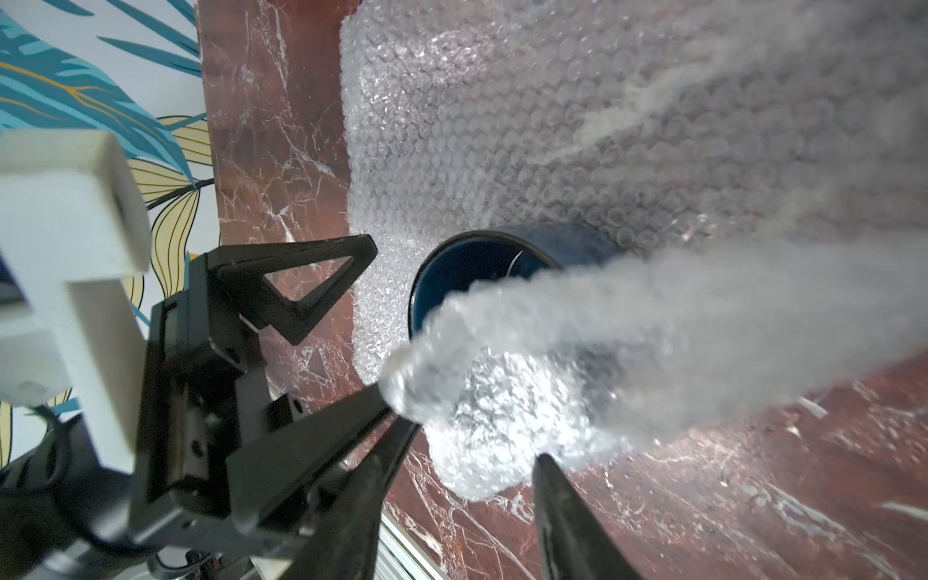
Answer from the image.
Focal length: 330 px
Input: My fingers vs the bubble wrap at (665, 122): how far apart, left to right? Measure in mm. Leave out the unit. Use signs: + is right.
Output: 95
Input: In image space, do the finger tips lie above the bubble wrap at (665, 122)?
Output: no
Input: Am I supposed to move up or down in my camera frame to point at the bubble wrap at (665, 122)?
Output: up
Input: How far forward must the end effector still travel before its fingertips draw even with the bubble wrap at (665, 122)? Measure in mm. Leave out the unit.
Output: 103
